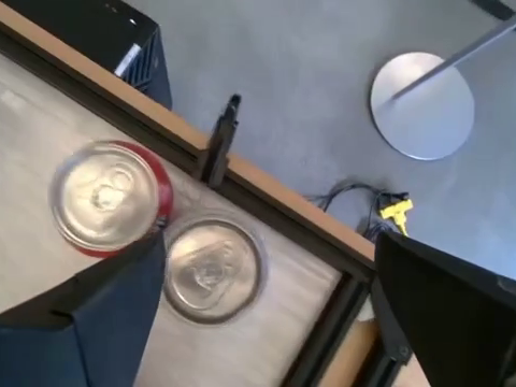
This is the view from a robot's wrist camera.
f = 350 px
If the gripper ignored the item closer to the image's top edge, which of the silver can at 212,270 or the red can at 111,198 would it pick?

The silver can

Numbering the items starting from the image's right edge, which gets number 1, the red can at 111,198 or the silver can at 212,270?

The silver can

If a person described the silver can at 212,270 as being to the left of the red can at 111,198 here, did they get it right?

No

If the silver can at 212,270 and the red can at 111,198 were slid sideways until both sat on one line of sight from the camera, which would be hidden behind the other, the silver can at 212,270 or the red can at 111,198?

The silver can

